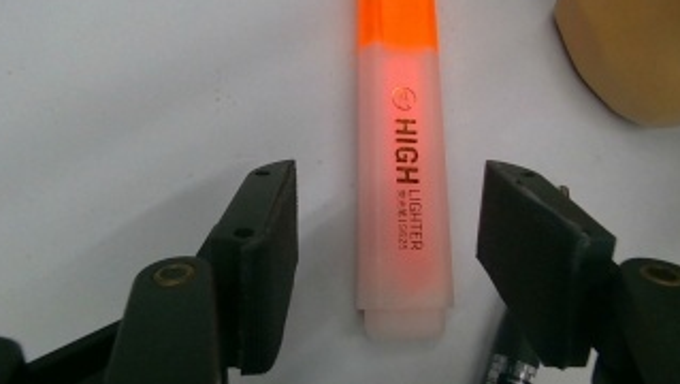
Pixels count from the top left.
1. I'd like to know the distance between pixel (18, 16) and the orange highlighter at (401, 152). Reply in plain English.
Approximately 11 cm.
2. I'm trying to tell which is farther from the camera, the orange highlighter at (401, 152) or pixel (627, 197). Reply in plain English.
Looks like pixel (627, 197).
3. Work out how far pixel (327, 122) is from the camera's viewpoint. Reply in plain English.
14 cm.
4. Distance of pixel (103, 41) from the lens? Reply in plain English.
Somewhere near 13 cm.
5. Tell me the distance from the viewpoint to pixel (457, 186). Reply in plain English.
14 cm from the camera.
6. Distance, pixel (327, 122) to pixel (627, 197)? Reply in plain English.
About 10 cm.
